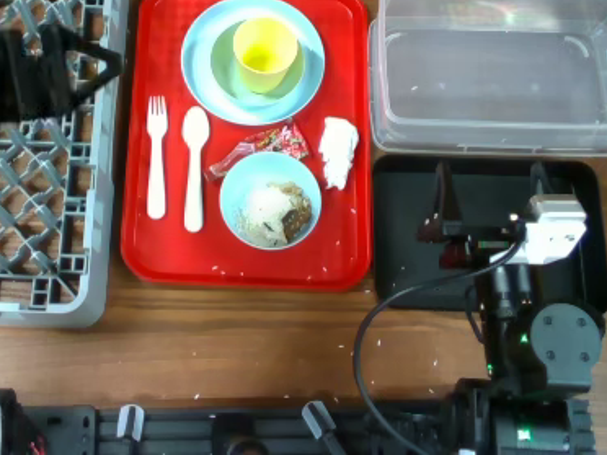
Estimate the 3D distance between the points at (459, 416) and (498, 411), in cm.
6.8
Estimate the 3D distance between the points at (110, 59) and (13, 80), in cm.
8.7
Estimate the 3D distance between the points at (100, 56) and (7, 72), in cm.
7.7
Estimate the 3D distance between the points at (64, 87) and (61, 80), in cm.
0.5
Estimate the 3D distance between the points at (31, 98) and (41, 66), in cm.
2.4
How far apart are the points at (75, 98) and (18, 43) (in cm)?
5.6
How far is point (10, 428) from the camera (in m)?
0.695
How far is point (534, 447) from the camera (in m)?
0.624
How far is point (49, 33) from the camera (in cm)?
52.6
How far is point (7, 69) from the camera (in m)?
0.524
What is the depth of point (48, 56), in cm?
52.1
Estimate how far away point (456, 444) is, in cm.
72.4
